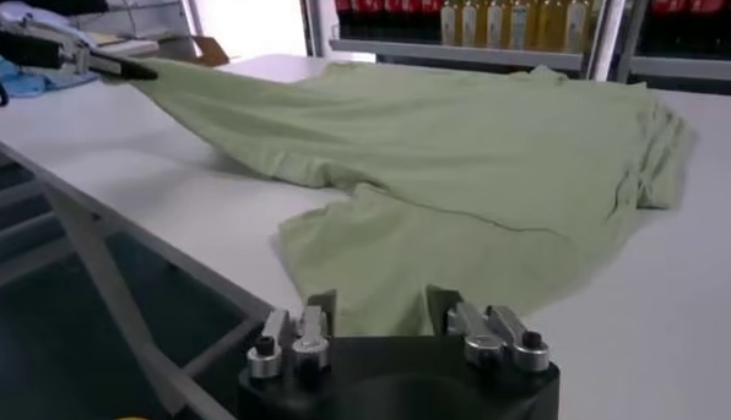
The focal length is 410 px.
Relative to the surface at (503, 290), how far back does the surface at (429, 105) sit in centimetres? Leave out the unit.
30.0
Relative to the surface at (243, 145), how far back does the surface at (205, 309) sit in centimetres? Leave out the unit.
76.0
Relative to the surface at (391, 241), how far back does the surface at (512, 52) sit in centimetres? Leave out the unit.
84.3
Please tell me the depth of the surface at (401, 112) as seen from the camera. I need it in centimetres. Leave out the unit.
52.7
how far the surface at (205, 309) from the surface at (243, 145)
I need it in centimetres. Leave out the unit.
90.7
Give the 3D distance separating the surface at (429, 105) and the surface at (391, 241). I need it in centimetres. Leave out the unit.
31.2
